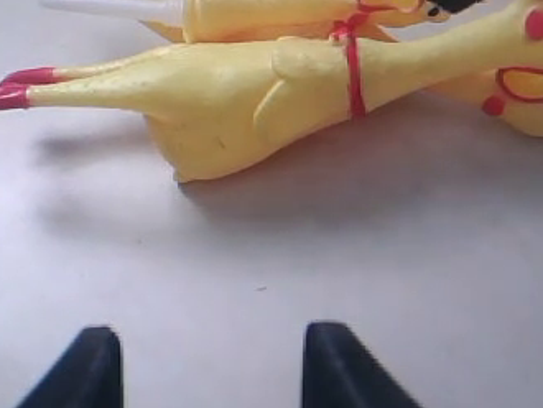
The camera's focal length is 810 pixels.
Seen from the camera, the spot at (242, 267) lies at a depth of 17.5 in.
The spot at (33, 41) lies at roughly 22.4 in from the camera.
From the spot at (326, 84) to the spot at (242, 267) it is 4.3 in.
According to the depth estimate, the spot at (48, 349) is 16.8 in from the camera.
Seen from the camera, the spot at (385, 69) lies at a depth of 16.8 in.
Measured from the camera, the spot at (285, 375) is 16.0 in away.
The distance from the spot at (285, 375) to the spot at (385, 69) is 6.5 in.
